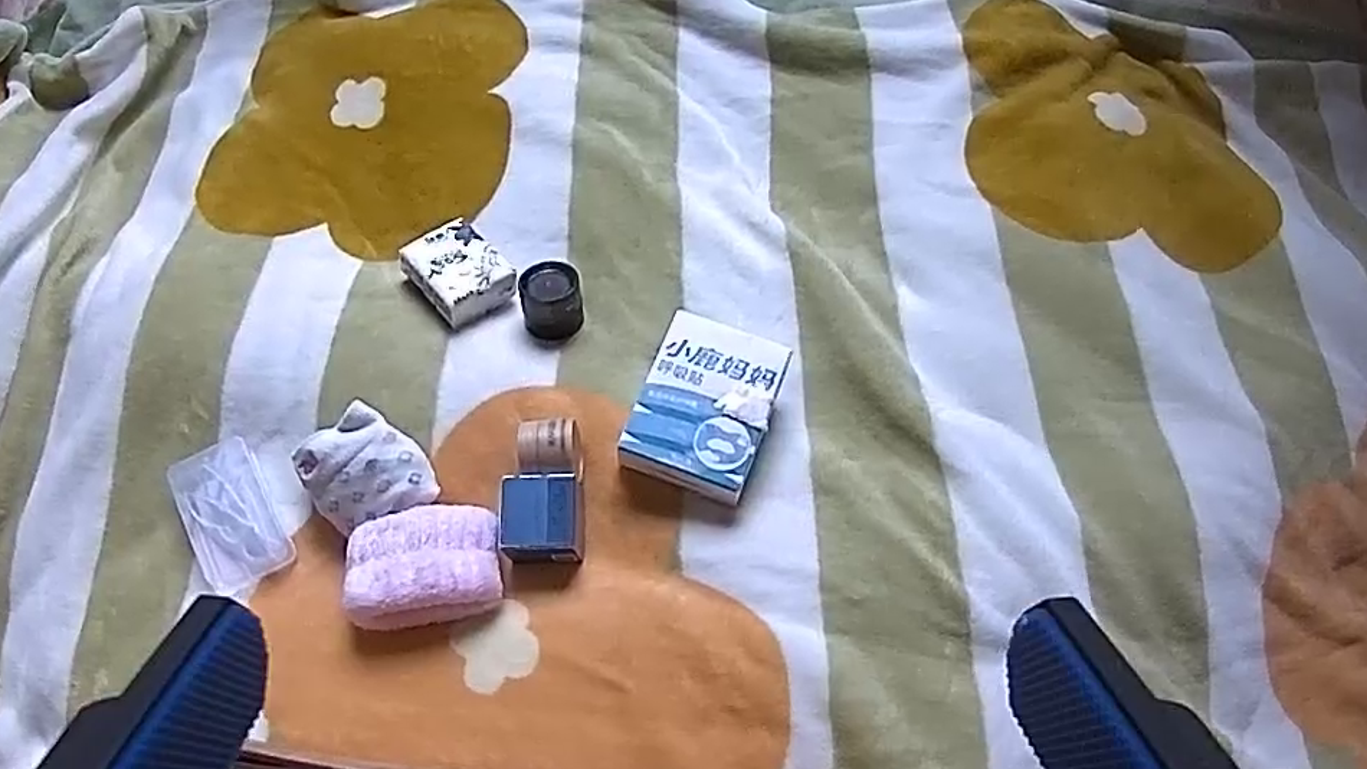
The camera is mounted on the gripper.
need width of the box at <714, 379>
Options: 0.3 inches | 2.6 inches | 0.6 inches | 1.3 inches
2.6 inches
Could you tell me how far apart the box at <714, 379> and the striped flower blanket at <1218, 327> really are?
Options: 25.0 inches | 49.8 inches | 12.6 inches
12.6 inches
I'd like the distance from the camera to the box at <714, 379>.
Options: 17.9 inches | 30.4 inches | 51.5 inches | 10.6 inches
17.9 inches
